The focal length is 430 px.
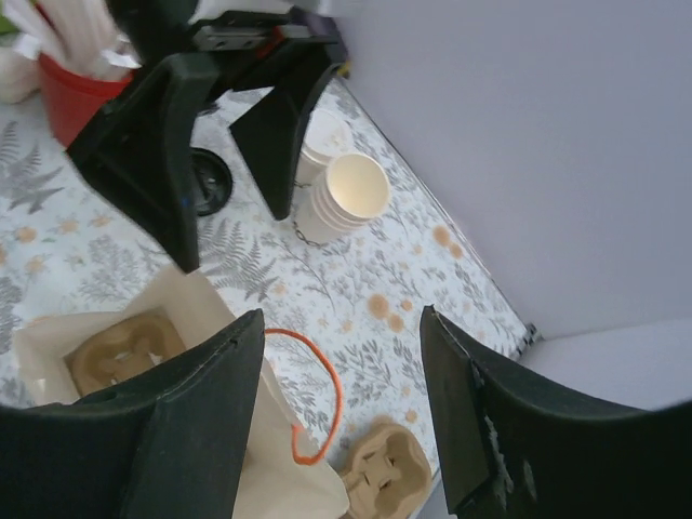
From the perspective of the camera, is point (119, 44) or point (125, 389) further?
point (119, 44)

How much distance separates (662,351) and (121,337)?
2.365 ft

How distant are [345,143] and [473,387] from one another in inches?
20.74

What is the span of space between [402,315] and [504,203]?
10.26 inches

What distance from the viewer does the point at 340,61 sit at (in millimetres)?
257

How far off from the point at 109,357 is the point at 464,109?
1.991 ft

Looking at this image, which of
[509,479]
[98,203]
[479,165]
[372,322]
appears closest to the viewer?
[509,479]

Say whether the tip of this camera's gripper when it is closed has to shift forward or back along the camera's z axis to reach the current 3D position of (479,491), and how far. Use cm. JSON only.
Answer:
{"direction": "back", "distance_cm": 6.4}

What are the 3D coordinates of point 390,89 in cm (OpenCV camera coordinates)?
(7.8, -30.6, 73.9)

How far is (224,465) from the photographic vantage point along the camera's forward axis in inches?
4.06

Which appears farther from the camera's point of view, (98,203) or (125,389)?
(98,203)

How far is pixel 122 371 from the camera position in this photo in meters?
0.477

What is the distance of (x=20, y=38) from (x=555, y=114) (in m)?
0.617

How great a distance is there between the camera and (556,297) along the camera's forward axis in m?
0.767

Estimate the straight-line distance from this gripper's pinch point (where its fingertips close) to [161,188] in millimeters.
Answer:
124

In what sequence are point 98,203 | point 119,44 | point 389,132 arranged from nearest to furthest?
point 119,44, point 98,203, point 389,132

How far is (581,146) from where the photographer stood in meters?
0.594

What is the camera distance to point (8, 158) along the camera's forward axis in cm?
48.9

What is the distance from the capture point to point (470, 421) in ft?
0.296

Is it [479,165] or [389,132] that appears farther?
[389,132]

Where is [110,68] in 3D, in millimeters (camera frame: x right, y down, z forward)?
(-250, -208, 446)

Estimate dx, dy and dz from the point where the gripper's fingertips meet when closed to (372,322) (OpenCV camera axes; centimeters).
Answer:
(4.2, 7.2, 51.1)

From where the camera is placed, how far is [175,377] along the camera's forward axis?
0.283 feet

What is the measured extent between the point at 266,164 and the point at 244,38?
0.350ft

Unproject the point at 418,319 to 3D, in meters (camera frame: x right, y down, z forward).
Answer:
(0.120, 0.091, 0.704)

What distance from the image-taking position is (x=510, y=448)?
0.227 feet

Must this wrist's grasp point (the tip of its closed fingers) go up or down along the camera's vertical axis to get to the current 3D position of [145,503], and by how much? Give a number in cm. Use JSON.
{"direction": "down", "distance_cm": 1.9}
